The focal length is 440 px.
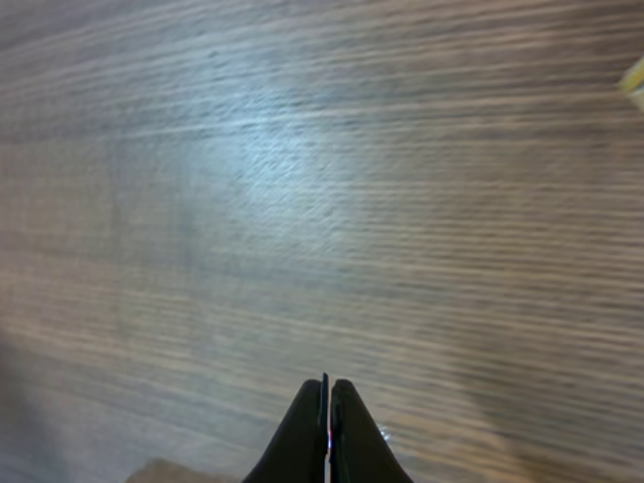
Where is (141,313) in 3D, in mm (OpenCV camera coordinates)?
(-75, 30, 182)

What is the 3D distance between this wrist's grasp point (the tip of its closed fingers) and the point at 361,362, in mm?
50

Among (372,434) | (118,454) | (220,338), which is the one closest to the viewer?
(372,434)

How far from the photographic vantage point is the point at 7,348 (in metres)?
0.23

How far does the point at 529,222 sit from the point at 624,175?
2.5cm

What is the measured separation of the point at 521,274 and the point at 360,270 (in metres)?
0.05

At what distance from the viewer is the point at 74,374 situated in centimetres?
20.5

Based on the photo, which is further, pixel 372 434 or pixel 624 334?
pixel 624 334

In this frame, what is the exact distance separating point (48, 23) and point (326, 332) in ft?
0.58

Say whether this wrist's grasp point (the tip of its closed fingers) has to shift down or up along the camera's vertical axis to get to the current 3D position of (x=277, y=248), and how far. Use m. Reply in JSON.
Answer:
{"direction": "up", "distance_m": 0.032}

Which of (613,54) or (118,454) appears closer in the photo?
(613,54)

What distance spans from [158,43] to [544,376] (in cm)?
17.2

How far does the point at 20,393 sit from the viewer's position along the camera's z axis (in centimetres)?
22.4

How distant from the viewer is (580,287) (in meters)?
0.11

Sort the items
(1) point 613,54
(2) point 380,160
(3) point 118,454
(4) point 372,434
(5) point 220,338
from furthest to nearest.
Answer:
(3) point 118,454, (5) point 220,338, (2) point 380,160, (1) point 613,54, (4) point 372,434

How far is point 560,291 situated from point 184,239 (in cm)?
12.9

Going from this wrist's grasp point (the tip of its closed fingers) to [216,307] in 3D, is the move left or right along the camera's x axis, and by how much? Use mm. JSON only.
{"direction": "left", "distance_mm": 41}

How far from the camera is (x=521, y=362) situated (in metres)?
0.12

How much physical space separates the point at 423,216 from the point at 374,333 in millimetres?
41

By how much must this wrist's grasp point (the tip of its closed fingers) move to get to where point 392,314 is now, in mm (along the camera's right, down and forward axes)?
(21, -12, 42)

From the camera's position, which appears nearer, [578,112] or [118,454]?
[578,112]

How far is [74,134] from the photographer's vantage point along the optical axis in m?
0.19

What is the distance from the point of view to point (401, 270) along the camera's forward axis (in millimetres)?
134

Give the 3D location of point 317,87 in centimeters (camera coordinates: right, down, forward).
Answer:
(-0.1, -4.9, 13.9)

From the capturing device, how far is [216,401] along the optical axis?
6.71 inches

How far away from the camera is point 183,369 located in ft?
0.58

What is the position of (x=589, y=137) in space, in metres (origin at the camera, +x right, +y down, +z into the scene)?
(0.069, -0.027, 0.109)
